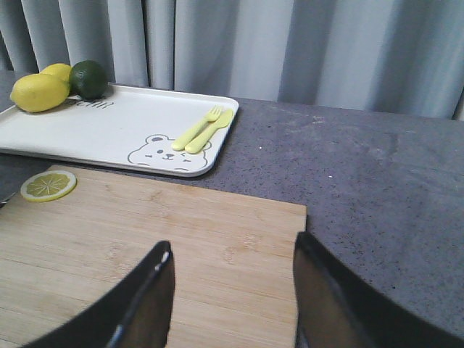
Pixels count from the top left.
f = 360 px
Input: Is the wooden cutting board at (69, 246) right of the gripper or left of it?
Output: Left.
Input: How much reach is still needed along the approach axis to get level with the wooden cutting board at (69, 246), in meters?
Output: 0.198 meters.
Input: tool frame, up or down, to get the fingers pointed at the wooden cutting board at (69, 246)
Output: Down.
